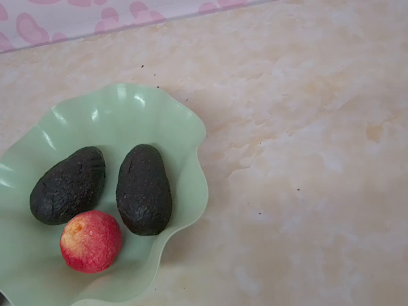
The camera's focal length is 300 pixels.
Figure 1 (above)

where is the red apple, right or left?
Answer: left
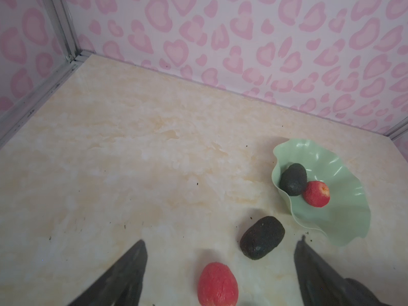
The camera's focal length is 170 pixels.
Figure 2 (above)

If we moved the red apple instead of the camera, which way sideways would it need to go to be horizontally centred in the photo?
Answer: left
